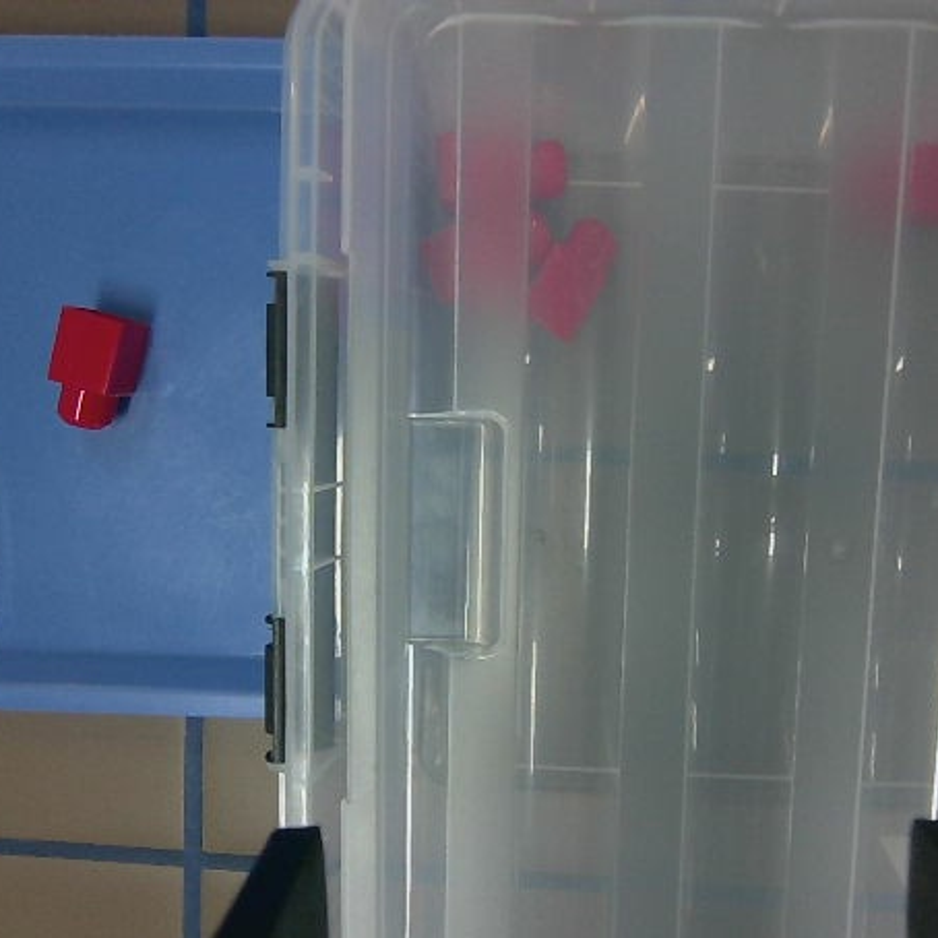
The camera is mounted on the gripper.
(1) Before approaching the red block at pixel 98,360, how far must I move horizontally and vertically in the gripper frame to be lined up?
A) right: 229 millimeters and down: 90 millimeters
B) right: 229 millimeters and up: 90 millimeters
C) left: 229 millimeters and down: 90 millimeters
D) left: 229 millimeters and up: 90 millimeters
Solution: D
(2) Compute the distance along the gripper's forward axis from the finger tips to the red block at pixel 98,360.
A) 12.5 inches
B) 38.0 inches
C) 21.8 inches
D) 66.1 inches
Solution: A
